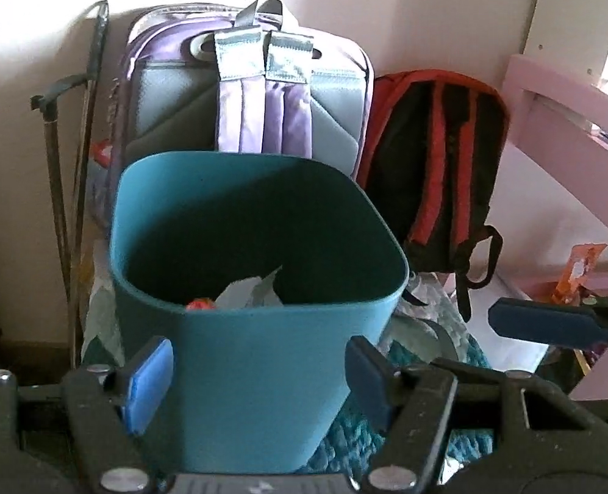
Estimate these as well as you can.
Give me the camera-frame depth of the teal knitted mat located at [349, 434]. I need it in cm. 52.6
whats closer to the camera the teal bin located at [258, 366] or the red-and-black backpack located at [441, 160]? teal bin
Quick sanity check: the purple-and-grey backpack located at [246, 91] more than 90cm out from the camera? Nope
